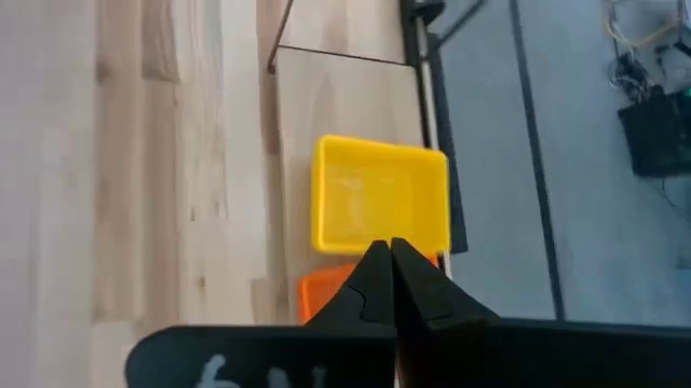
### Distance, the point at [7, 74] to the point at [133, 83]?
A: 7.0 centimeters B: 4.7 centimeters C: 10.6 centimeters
C: 10.6 centimeters

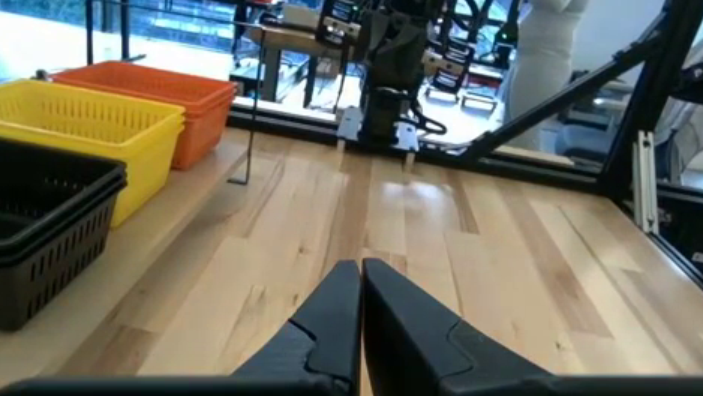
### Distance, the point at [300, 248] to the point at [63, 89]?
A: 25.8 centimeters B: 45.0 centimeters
A: 25.8 centimeters

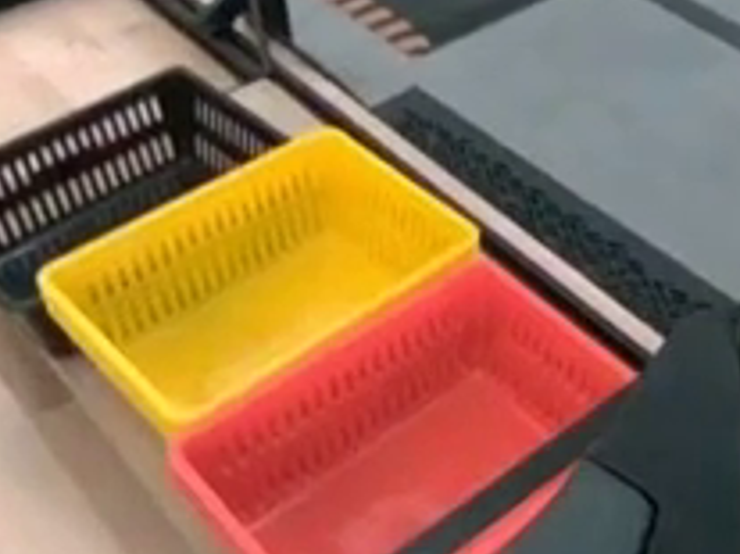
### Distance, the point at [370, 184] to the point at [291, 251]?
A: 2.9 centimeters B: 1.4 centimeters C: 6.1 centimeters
C: 6.1 centimeters

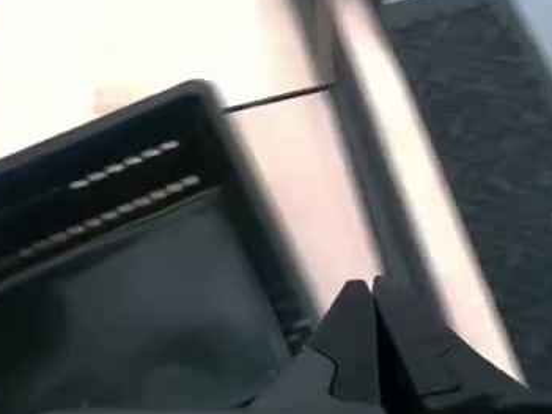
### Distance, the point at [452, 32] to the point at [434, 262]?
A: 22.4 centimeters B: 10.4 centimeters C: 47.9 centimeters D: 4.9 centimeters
C: 47.9 centimeters

